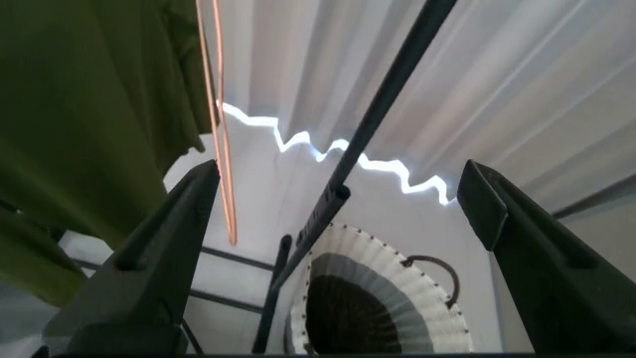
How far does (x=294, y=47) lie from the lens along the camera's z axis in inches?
41.02

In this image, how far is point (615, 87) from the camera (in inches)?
33.45

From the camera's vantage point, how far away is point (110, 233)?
0.48 meters

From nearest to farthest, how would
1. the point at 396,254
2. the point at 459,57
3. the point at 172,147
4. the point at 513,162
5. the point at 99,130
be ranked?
the point at 99,130 → the point at 172,147 → the point at 396,254 → the point at 459,57 → the point at 513,162

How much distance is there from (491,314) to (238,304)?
38.51 inches

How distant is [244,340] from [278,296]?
0.544 feet

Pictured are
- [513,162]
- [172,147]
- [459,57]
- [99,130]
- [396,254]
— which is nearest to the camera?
[99,130]

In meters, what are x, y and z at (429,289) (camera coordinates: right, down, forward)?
(0.273, 0.270, 0.760)

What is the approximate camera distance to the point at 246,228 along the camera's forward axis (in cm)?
116.8

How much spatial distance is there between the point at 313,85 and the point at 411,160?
0.55 meters

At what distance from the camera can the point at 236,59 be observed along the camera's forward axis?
3.779 ft

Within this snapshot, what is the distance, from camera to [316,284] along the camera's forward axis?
1.00m

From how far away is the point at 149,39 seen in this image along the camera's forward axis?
47.9 cm

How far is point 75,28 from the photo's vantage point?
0.33 m

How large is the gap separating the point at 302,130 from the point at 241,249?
54.3 cm

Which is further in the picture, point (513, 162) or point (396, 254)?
point (513, 162)

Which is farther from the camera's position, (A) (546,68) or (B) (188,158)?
(B) (188,158)

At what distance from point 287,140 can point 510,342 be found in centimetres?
115.6

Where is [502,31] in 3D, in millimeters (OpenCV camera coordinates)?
(488, -379, 828)

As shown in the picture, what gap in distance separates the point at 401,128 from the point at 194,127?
32.29 inches

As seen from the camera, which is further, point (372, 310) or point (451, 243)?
point (451, 243)

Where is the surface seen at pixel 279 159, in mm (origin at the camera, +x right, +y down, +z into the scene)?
(-148, -72, 1337)

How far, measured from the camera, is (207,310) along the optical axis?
1.01m
